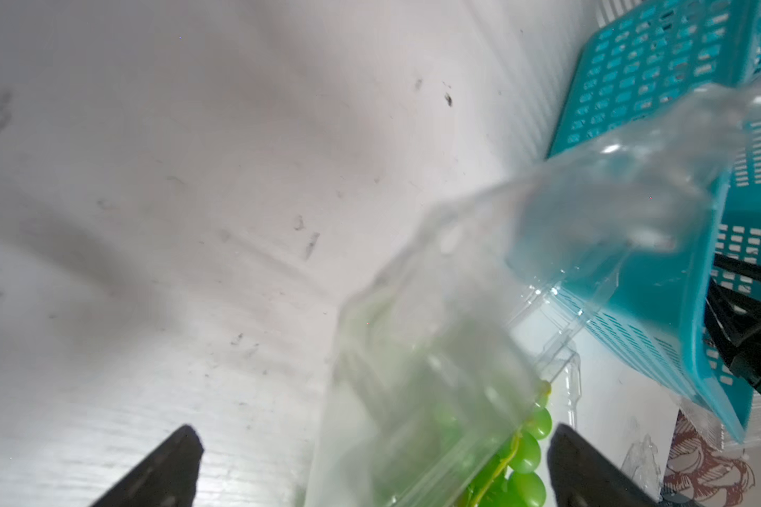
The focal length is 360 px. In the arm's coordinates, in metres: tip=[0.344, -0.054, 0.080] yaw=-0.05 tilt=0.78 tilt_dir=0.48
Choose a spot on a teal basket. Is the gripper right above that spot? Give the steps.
Teal basket: at (709, 31)
Where the gripper would land: (268, 359)
Error right in the image ≈ 0.221 m
Error up in the image ≈ 0.148 m
Image right, in the arm's axes = (cos(yaw), sin(yaw)) = (cos(-0.05), sin(-0.05)) = (0.999, -0.050)
Image up, in the arm's axes = (-sin(yaw), cos(yaw)) = (0.050, 0.999)
Move = error right × image right + error up × image up = 0.221 × (0.999, -0.050) + 0.148 × (0.050, 0.999) = (0.228, 0.137) m
New position = tip + move = (0.344, -0.054) + (0.228, 0.137) = (0.572, 0.083) m
Length of the move = √(0.228² + 0.137²) = 0.266 m
Lined up (within 0.02 m)? 0.266 ≥ 0.02, so no
